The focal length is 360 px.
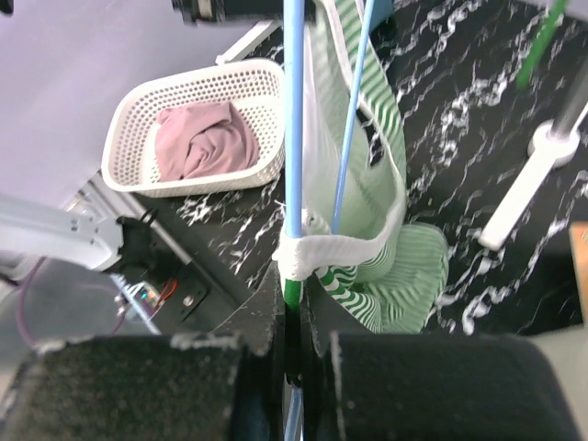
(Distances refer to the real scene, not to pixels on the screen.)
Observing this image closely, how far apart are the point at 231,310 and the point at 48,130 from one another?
1.593 feet

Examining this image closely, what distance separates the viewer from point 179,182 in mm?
593

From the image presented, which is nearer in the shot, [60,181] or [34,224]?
[34,224]

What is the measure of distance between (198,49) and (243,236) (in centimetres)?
44.9

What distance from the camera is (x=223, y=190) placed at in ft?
2.142

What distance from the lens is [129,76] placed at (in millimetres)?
711

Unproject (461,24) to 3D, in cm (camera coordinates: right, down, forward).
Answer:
(30.2, -36.9, 65.6)

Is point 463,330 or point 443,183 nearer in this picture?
point 463,330

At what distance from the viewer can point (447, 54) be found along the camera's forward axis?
64.0 centimetres

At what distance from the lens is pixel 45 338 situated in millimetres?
664

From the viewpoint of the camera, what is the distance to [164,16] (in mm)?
689

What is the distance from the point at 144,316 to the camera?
62.0 centimetres

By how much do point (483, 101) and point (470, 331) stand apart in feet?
1.219

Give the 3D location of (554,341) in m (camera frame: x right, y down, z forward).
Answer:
(0.246, 0.112, 0.340)

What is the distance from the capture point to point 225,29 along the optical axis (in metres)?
0.800

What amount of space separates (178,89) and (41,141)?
273mm

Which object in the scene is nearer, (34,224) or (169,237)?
(34,224)

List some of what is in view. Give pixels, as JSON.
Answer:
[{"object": "blue hanger", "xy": [294, 138]}]
